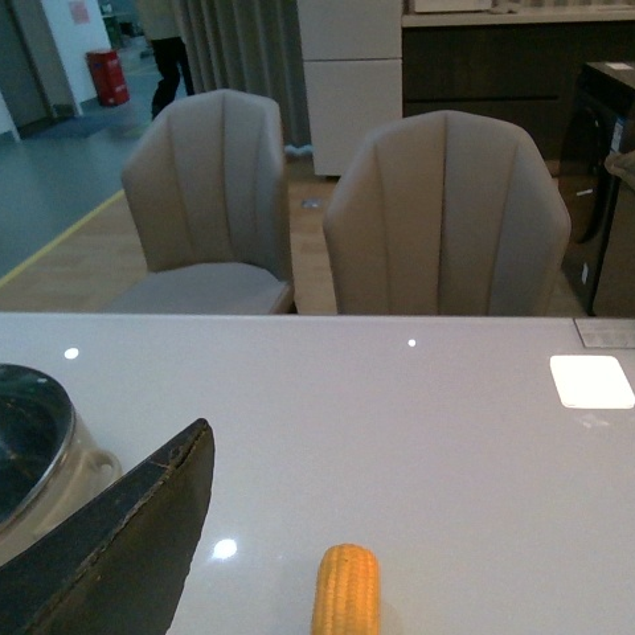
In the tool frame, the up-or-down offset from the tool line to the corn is 276mm down.
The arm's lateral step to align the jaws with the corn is 35mm left.
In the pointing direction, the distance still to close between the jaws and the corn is 150mm.
